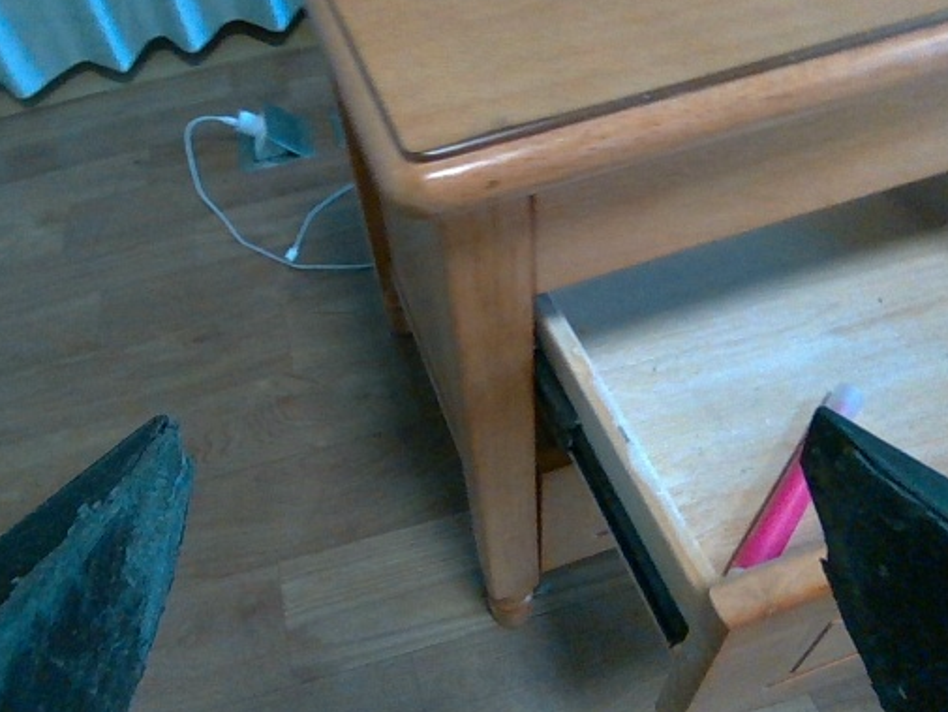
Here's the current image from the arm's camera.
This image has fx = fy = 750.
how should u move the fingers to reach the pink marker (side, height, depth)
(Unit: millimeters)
Go 173 millimeters to the right, 203 millimeters down and 186 millimeters forward.

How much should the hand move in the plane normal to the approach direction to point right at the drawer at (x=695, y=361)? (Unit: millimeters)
The sideways and vertical offset from the gripper's axis to the drawer at (x=695, y=361) is 156 millimeters to the right and 184 millimeters down.

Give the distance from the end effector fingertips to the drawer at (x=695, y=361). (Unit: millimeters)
It measures 371 millimeters.

